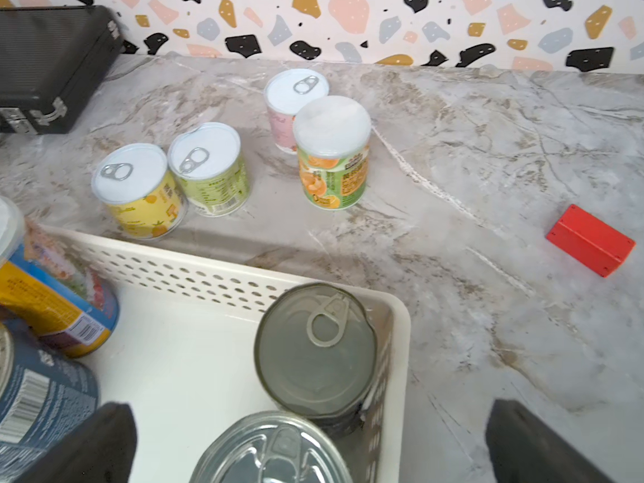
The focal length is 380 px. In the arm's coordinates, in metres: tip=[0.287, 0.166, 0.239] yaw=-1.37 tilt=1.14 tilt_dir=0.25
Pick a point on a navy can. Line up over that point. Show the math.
Navy can: at (273, 482)
Where the gripper would land: (339, 473)
Gap right in the picture ≈ -0.033 m
Gap up in the picture ≈ -0.003 m
Picture right, in the arm's axes = (cos(yaw), sin(yaw)) = (cos(-1.37), sin(-1.37)) = (0.199, -0.980)
Picture up, in the arm's axes = (-sin(yaw), cos(yaw)) = (0.980, 0.199)
Move = gap right × picture right + gap up × picture up = -0.033 × (0.199, -0.980) + (-0.003) × (0.980, 0.199) = (-0.010, 0.032) m
New position = tip + move = (0.287, 0.166) + (-0.010, 0.032) = (0.277, 0.198) m
Length of the move = √((-0.010)² + 0.032²) = 0.034 m
Lined up to begin with (within 0.02 m)? 0.034 ≥ 0.02, so no
